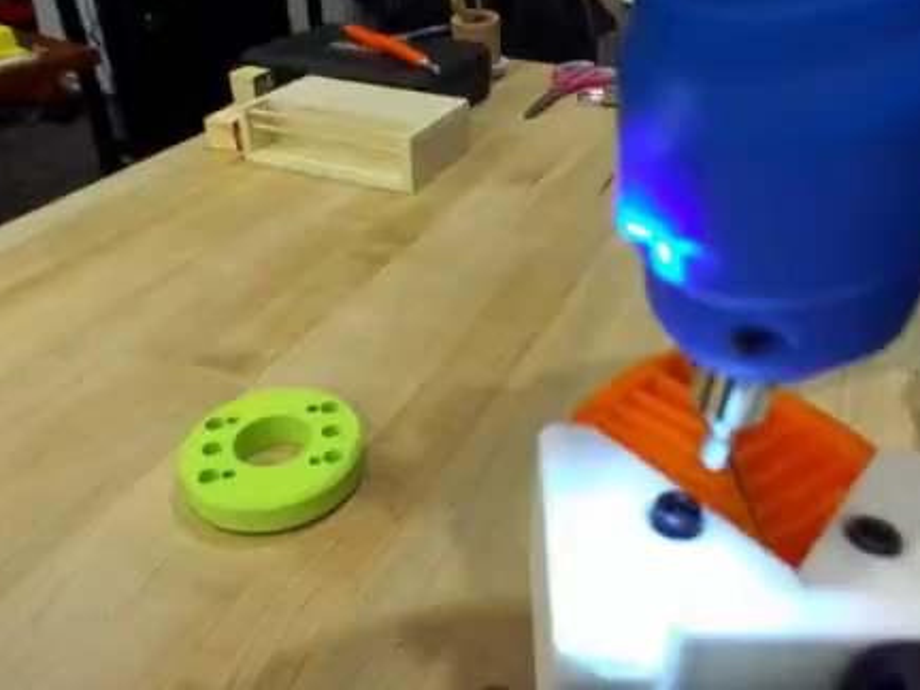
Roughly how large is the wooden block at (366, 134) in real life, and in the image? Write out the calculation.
Actual span ~ 21.1 cm
Opposite edges: (244, 117), (465, 149)
Span in pixels = sqrt((465 - 244)**2 + (149 - 117)**2) = 223 px
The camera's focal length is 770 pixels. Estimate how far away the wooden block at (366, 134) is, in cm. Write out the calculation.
Depth = focal length * actual span / span in pixels = 770 * 21.1 / 223 = 72.9 cm
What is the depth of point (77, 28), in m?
2.45
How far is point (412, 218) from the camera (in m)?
0.64
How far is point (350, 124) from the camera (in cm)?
69.6
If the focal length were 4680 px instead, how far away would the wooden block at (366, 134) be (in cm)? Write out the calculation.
Depth = focal length * actual span / span in pixels = 4680 * 21.1 / 223 = 442.8 cm
